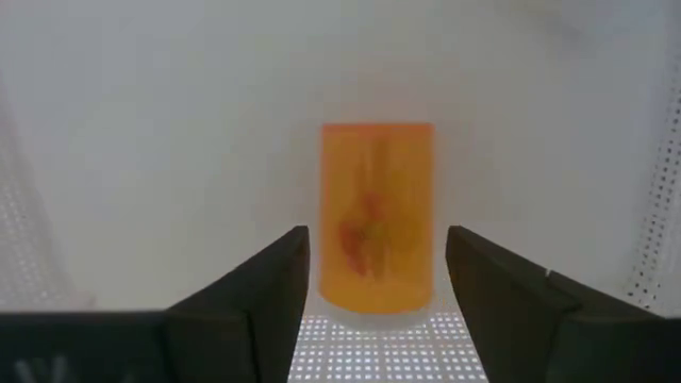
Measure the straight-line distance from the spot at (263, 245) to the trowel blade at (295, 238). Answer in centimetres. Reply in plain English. I'd need a view that shows the trowel blade, and this one doesn't.
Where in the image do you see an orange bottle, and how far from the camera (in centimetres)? (379, 216), 13.9 cm
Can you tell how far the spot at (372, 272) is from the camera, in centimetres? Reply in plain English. The depth is 14.4 cm.
